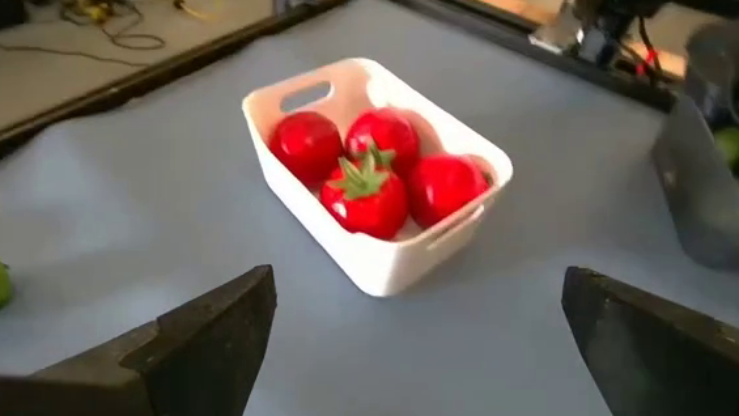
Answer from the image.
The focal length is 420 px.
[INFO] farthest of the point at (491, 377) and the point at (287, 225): The point at (287, 225).
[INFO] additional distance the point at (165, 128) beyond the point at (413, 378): 154 mm.
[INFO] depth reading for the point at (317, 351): 291 mm.
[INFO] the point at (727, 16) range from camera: 780 mm.
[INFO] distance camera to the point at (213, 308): 81 mm.
